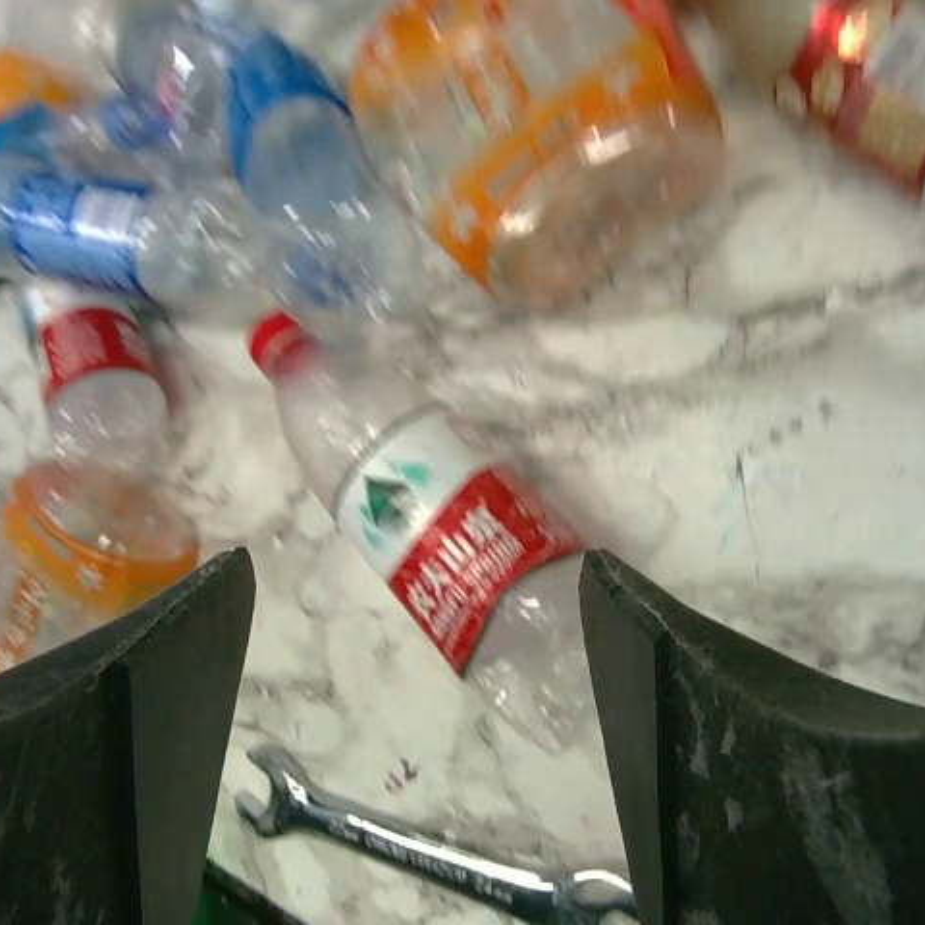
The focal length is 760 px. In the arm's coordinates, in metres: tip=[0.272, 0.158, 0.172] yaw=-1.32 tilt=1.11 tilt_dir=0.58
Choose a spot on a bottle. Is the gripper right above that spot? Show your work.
Bottle: at (465, 540)
Spot straight below the gripper: (672, 568)
Error right in the image ≈ -0.056 m
Error up in the image ≈ 0.011 m
Image right, in the arm's axes = (cos(yaw), sin(yaw)) = (cos(-1.32), sin(-1.32)) = (0.248, -0.969)
Image up, in the arm's axes = (-sin(yaw), cos(yaw)) = (0.969, 0.248)
Move = error right · image right + error up · image up = -0.056 · (0.248, -0.969) + 0.011 · (0.969, 0.248) = (-0.003, 0.057) m
Goal = tip + move = (0.272, 0.158) + (-0.003, 0.057) = (0.269, 0.215) m
Length of the move = √((-0.003)² + 0.057²) = 0.057 m
Lined up (within 0.02 m)? 0.057 ≥ 0.02, so no
